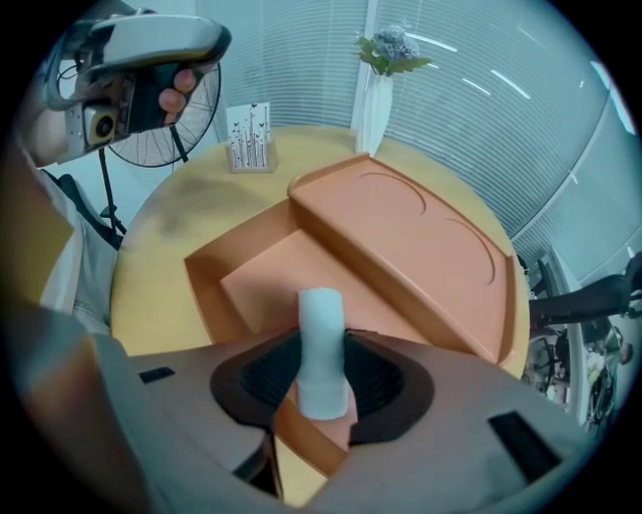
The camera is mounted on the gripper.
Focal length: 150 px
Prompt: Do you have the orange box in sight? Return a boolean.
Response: true

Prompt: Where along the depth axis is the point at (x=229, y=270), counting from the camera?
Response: around 15.5 cm

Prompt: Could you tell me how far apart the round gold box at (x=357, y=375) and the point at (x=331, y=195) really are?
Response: no round gold box in view

